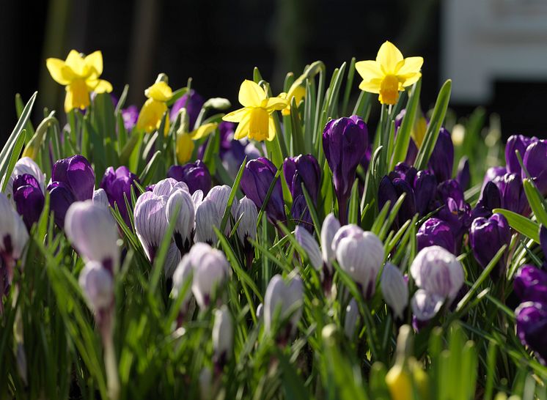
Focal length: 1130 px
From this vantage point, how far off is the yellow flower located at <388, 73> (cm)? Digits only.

95.9

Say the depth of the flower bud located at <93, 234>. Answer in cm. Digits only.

69.3

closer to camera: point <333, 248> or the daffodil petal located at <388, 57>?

point <333, 248>

